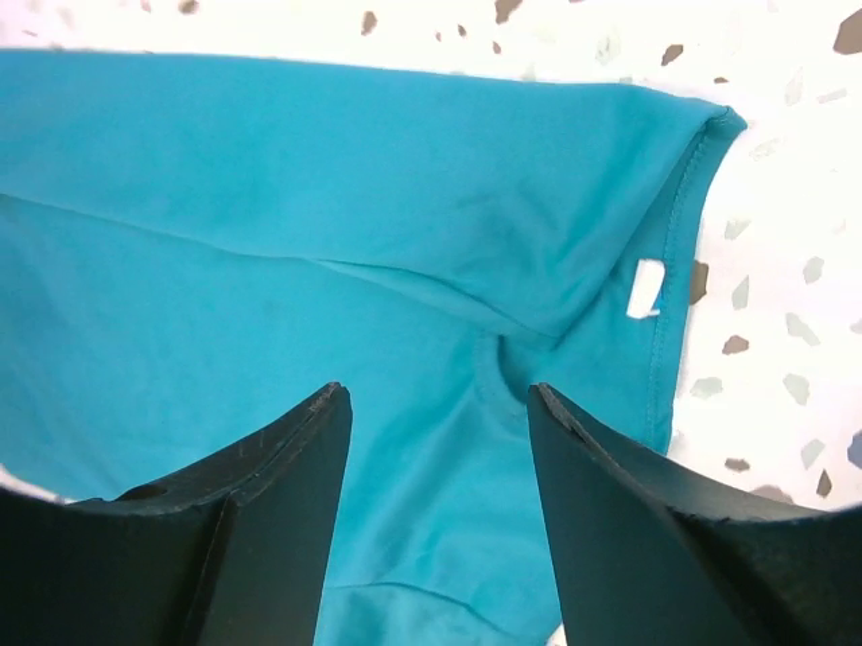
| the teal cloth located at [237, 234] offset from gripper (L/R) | 11.8 centimeters to the left. |
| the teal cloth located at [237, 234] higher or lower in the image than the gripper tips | Higher. |
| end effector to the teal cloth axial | 15.9 centimeters. |
